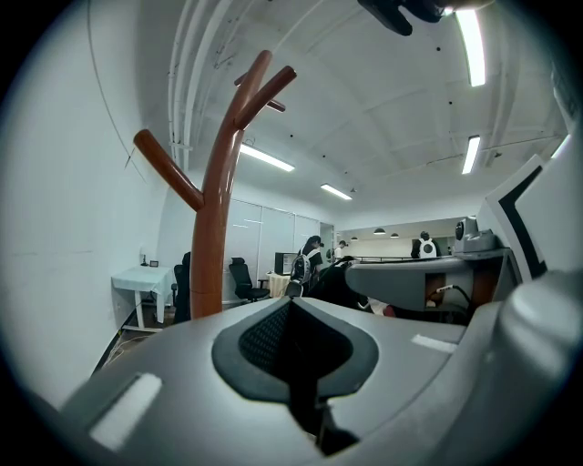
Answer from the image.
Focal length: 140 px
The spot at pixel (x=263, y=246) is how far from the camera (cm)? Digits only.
341.7
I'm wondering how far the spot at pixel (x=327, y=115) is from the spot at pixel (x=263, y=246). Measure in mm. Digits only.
3228
